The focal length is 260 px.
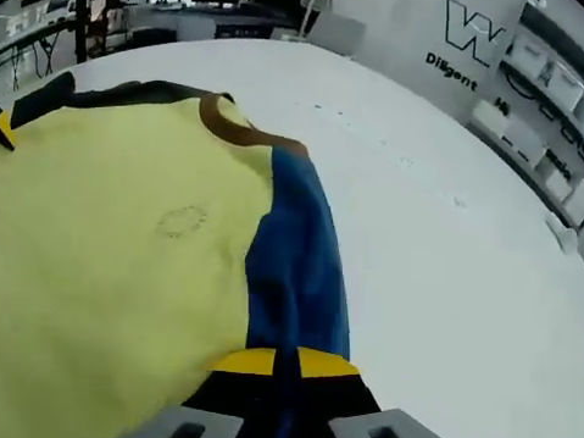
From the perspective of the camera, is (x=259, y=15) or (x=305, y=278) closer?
(x=305, y=278)

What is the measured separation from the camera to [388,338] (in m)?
0.137

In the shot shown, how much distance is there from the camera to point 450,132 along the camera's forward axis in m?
0.528

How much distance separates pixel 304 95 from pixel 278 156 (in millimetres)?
224

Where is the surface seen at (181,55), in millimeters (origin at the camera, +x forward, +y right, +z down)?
(419, -224, -343)

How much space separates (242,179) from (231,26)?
2142 mm

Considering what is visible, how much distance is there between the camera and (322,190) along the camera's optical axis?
0.657ft

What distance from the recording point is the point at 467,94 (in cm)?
171.0

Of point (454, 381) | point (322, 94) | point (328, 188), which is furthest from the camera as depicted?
point (322, 94)

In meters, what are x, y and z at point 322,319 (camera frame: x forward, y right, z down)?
(0.125, 0.016, 0.051)

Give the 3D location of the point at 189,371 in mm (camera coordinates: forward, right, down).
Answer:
(93, -45, 68)

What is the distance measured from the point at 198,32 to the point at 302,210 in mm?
2271

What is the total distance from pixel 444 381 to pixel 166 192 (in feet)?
0.749

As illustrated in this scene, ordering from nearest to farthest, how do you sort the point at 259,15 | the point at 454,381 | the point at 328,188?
the point at 454,381 < the point at 328,188 < the point at 259,15

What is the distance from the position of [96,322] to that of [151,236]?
0.061m

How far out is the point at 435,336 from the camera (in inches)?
5.68

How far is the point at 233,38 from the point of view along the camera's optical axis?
1713 mm

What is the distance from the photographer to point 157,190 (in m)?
0.161

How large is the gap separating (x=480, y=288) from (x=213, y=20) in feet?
7.245

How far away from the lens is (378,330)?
0.139 metres

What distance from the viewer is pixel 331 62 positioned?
2.137ft

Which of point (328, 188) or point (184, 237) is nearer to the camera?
point (184, 237)

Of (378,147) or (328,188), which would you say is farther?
(378,147)
